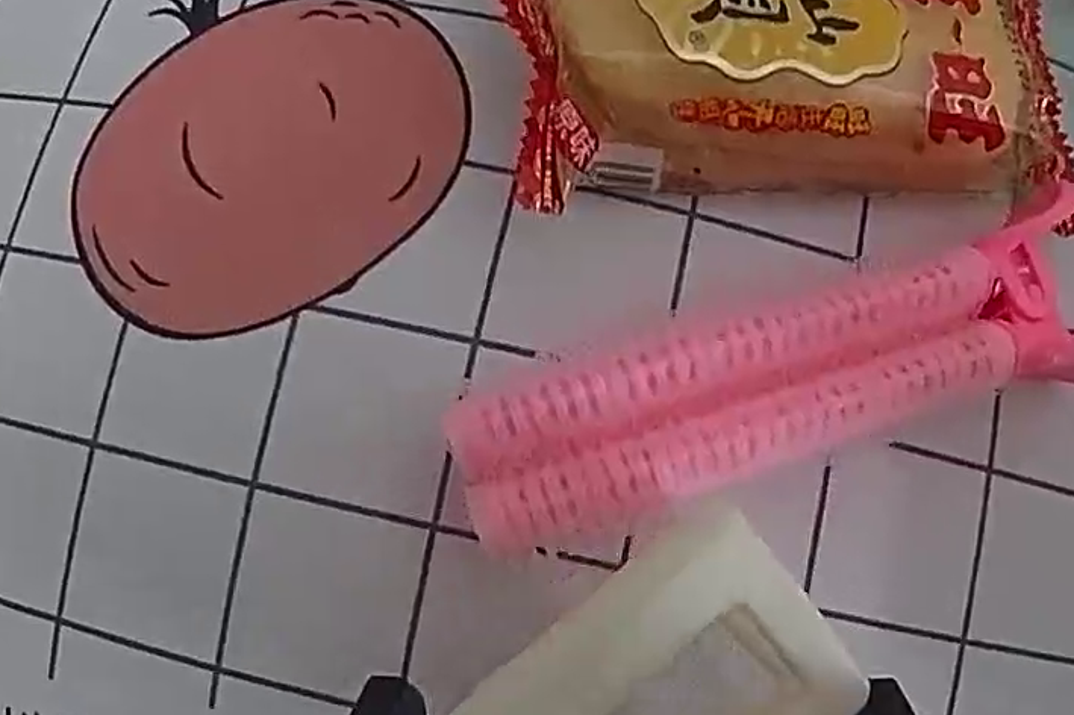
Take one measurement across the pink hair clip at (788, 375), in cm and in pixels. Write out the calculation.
Physical size ≈ 2.4 cm
Edge pixels: (766, 305), (814, 456)
Apparent size = √((814 − 766)² + (456 − 305)²) = 158 px
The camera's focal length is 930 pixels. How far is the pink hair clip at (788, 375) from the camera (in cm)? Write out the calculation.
Depth = focal length × physical size ÷ apparent size = 930 × 2.4 ÷ 158 = 14.1 cm
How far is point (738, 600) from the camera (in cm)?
10.2
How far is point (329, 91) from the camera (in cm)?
15.4
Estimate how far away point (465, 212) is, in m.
0.155
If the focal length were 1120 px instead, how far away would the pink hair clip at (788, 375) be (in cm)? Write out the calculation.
Depth = focal length × physical size ÷ apparent size = 1120 × 2.4 ÷ 158 = 17.0 cm
